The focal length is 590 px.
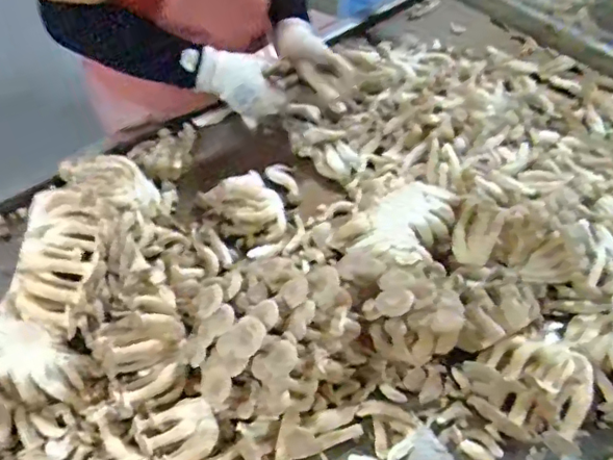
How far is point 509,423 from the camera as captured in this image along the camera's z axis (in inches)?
25.06

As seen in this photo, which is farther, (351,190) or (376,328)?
(351,190)

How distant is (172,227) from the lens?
866 millimetres

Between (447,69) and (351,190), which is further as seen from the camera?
(447,69)

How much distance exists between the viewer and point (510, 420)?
635mm

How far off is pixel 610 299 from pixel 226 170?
63.4 centimetres

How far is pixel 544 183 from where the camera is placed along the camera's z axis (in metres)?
0.884

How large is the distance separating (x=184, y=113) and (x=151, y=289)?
1.440 feet

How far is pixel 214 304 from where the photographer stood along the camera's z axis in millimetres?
630

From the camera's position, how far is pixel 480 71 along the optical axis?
1.034m

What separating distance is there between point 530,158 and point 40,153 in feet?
3.840

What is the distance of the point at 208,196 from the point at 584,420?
0.560 meters

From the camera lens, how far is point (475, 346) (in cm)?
68.7

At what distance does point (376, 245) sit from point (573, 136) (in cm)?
44.4

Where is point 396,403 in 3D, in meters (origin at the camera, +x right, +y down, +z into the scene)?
(0.104, 0.203, 0.677)

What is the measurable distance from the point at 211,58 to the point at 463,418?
23.98 inches

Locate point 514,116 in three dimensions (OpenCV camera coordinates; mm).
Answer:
(331, -178, 1005)

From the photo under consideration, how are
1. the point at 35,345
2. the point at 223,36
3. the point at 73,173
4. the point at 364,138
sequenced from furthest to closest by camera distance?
the point at 364,138, the point at 223,36, the point at 73,173, the point at 35,345

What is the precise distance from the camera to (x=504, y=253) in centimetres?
83.3

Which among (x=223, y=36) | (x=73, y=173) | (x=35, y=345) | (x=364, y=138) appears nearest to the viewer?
(x=35, y=345)

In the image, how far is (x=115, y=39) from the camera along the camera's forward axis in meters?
0.860

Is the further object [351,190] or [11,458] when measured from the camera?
[351,190]

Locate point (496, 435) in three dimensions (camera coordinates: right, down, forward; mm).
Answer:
(212, 230, 654)
